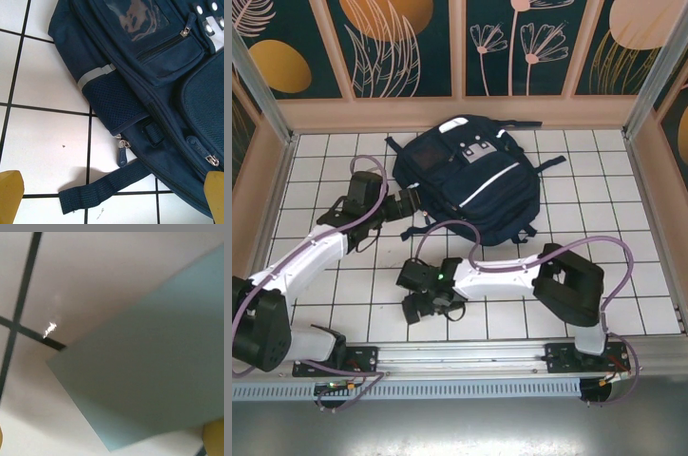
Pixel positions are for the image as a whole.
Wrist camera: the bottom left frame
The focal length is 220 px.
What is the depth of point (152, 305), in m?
0.08
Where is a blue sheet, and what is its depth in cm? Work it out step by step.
Pixel: (168, 357)
Opposite edges: (138, 301), (217, 418)
Span in pixels = √((217 - 138)² + (418 - 301)²) = 141 px
Actual span ≈ 5.6 cm
Depth = focal length · actual span / span in pixels = 220 · 5.6 / 141 = 8.7 cm
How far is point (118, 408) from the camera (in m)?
0.10
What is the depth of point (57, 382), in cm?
10.2
